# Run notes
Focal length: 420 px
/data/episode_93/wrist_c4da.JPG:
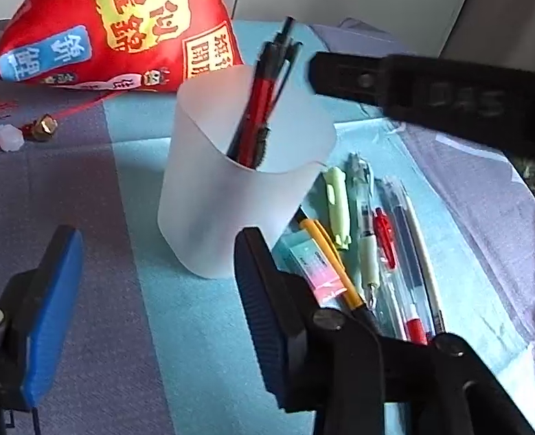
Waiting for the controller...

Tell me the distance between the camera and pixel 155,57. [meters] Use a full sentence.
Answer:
Pixel 155,57 lies at roughly 0.255 m from the camera.
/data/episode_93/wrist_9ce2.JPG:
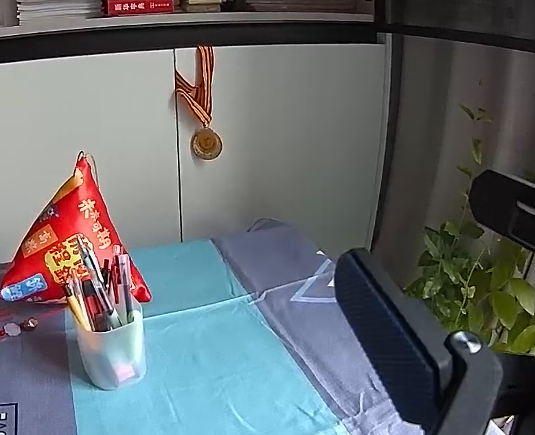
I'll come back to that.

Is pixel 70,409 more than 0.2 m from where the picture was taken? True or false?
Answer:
True
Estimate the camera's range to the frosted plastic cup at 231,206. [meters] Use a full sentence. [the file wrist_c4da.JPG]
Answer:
The distance from the camera to the frosted plastic cup at 231,206 is 0.185 m.
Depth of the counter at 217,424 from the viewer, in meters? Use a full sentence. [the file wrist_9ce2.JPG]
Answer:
Seen from the camera, the counter at 217,424 lies at a depth of 0.395 m.
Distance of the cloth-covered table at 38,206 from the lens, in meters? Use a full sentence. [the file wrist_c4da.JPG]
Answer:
The photo places the cloth-covered table at 38,206 at a depth of 0.224 m.
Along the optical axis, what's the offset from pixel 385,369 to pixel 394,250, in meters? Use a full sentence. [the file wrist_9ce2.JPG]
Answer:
Pixel 394,250 is farther from the camera than pixel 385,369 by 1.076 m.
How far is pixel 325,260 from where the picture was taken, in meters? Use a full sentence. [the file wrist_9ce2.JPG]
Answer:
Pixel 325,260 has a depth from the camera of 0.680 m.
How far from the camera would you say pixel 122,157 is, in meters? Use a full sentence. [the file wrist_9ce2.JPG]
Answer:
The photo places pixel 122,157 at a depth of 0.805 m.
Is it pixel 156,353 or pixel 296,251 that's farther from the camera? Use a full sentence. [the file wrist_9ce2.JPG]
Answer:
Of pixel 156,353 and pixel 296,251, the camera is farther from pixel 296,251.
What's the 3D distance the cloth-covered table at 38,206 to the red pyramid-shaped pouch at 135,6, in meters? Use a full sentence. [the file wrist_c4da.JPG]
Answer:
A straight line from the cloth-covered table at 38,206 to the red pyramid-shaped pouch at 135,6 would be 0.137 m long.
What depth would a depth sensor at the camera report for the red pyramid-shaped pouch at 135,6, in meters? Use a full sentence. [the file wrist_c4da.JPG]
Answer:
The distance between the camera and the red pyramid-shaped pouch at 135,6 comes out to 0.222 m.
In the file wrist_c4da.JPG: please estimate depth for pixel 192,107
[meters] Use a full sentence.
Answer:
The photo places pixel 192,107 at a depth of 0.183 m.
